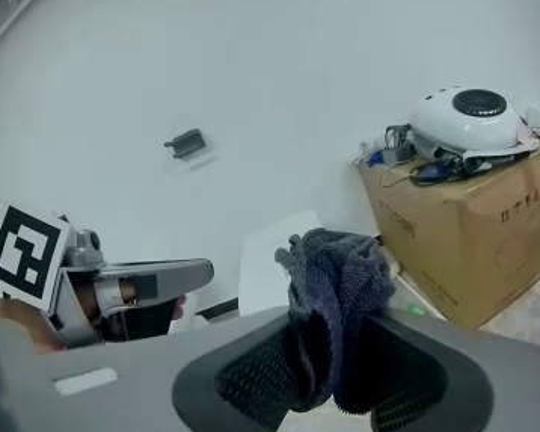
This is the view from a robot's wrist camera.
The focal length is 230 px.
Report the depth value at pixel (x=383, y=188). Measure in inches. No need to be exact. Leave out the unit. 35
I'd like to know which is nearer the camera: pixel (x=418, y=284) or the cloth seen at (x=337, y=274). cloth seen at (x=337, y=274)
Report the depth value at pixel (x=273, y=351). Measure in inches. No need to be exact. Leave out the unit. 3
